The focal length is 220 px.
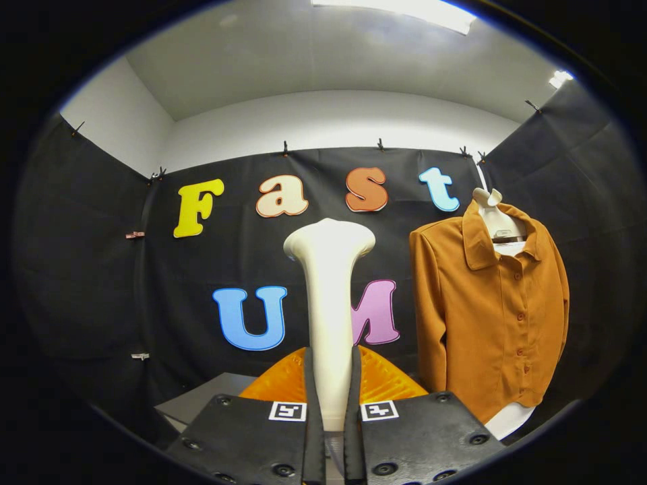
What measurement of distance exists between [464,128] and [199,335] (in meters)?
2.319

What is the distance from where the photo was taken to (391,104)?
1.347 m

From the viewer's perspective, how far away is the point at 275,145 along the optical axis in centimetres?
115.9

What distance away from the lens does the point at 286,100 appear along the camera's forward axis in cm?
135.6

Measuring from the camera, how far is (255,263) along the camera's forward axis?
893mm

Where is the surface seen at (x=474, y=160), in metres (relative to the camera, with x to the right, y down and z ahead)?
(1.022, -0.662, 1.152)

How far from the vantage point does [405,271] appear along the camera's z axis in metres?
0.883

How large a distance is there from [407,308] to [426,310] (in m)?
0.536

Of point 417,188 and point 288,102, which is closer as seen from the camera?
point 417,188

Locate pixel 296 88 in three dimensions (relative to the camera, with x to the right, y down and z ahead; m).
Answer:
(-0.246, -1.468, 1.386)

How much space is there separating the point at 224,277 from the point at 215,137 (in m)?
1.115

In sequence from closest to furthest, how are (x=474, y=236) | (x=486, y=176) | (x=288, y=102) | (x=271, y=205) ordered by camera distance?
(x=474, y=236) < (x=271, y=205) < (x=486, y=176) < (x=288, y=102)

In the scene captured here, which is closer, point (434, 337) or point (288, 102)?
point (434, 337)

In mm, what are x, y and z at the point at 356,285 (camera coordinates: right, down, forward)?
(131, 197, 865)

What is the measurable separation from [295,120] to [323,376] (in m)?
1.546

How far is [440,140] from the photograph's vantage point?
1206 millimetres

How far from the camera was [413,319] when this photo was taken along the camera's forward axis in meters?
0.808

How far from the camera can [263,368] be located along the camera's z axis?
2.468ft

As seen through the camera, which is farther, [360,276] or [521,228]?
[360,276]

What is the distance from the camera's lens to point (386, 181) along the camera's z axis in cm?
103.7

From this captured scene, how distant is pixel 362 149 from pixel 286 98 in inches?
36.95

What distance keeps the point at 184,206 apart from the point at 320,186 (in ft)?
2.336

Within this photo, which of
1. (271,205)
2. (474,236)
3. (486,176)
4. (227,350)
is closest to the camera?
(474,236)
